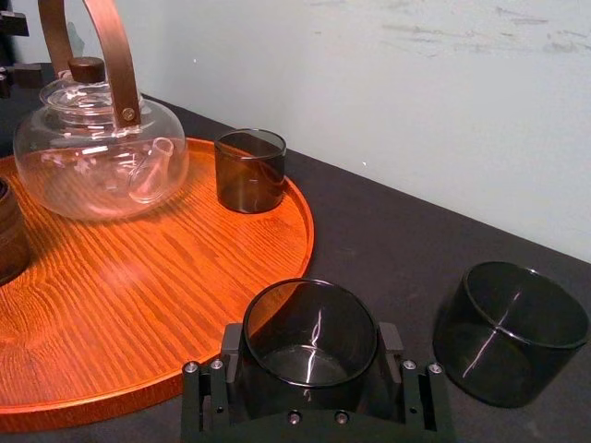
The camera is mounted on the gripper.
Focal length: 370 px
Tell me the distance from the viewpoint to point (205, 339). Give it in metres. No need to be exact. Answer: 0.23
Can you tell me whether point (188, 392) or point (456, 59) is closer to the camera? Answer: point (188, 392)
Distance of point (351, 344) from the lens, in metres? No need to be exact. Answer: 0.19
